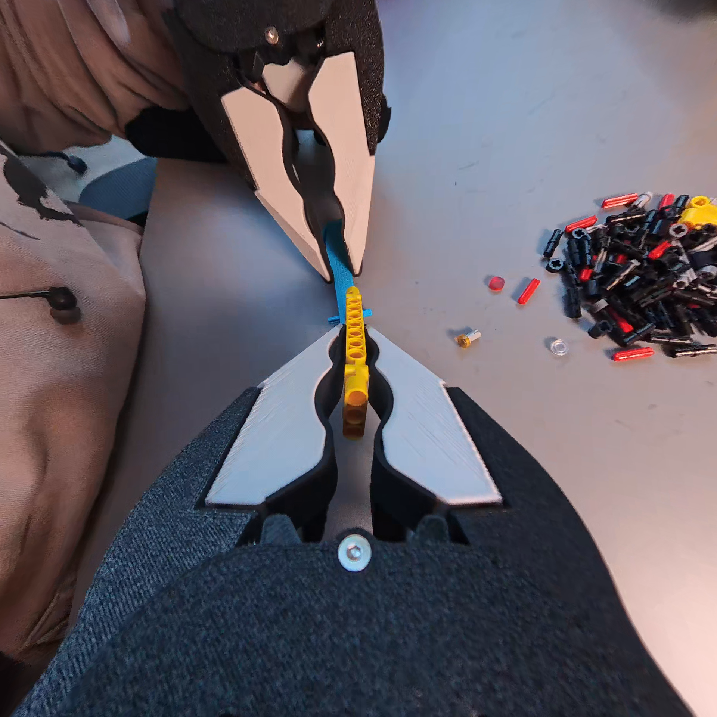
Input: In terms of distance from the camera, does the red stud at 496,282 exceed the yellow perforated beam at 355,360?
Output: yes
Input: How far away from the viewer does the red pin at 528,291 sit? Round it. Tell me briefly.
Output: Depth: 17 cm.
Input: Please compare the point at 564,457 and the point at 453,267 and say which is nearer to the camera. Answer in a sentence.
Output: It looks like the point at 564,457 is nearer.
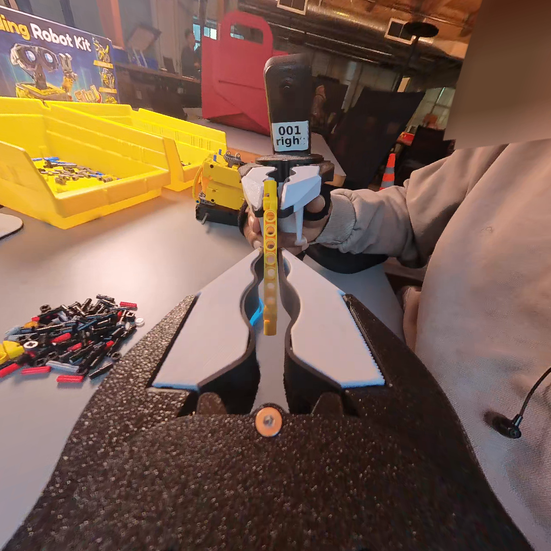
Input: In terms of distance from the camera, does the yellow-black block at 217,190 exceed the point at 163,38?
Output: no
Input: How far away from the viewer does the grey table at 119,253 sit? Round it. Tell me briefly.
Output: Depth: 30 cm.
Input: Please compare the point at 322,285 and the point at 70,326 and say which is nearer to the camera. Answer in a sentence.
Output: It looks like the point at 322,285 is nearer.
